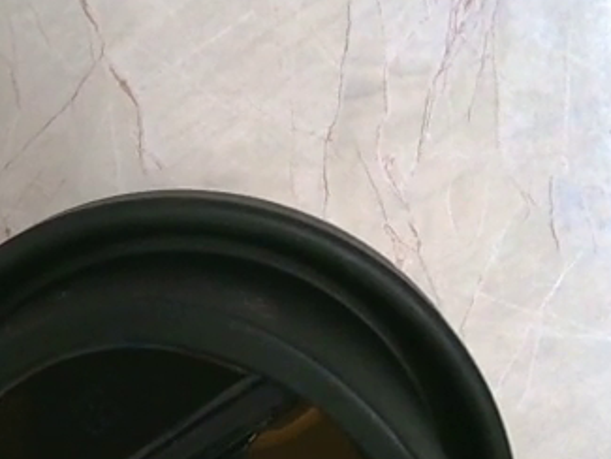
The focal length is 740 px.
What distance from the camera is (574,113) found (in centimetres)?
20.2

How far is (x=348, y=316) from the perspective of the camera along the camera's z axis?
0.09 meters

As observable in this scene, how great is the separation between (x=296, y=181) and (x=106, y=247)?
0.12m

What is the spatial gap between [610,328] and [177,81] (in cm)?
13.2

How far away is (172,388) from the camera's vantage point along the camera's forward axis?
82 mm

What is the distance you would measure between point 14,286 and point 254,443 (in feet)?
0.12

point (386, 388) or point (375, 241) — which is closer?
point (386, 388)

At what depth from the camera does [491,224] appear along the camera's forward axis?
20.5cm

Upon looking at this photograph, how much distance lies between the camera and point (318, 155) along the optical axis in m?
0.20

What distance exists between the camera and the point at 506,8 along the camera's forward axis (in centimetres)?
19.9

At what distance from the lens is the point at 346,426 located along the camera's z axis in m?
0.08

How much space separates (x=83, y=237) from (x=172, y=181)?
0.12 m

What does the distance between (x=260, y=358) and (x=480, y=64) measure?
14.4 centimetres

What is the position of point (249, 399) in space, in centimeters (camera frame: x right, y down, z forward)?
(-0.6, 1.9, 8.1)

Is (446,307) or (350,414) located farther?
(446,307)

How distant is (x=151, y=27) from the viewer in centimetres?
19.9

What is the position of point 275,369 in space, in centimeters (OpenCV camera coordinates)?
(-0.3, 1.5, 7.6)

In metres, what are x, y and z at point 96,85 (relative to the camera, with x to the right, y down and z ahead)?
(-0.057, -0.040, 0.201)

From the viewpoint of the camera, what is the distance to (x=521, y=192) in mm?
205

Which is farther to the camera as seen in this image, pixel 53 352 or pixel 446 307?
pixel 446 307

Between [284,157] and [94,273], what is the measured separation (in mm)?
123
